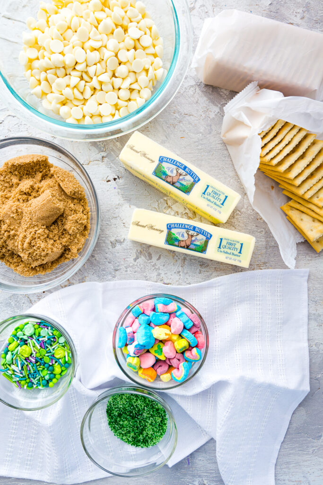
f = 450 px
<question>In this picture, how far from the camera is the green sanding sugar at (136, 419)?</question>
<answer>Depth: 43.7 centimeters.</answer>
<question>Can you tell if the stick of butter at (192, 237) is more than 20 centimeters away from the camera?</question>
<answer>yes</answer>
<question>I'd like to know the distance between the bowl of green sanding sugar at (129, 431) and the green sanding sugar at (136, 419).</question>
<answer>Estimated: 1.4 centimeters.</answer>
